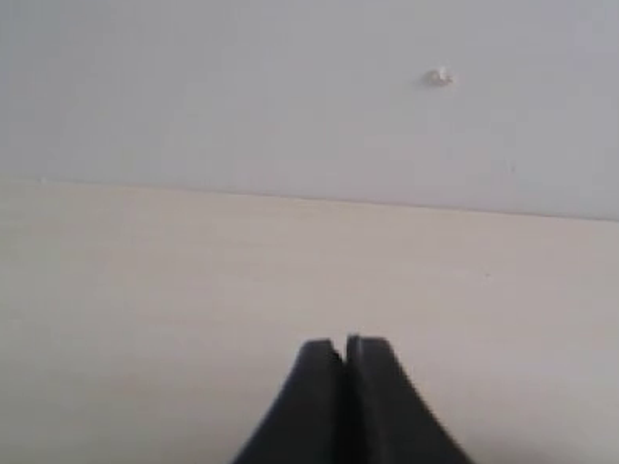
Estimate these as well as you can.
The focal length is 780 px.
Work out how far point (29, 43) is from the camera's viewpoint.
0.634 meters.

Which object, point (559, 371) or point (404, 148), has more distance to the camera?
Point (404, 148).

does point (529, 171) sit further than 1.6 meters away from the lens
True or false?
False.

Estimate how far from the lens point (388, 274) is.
0.580 meters.

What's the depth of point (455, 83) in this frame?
0.649 meters.

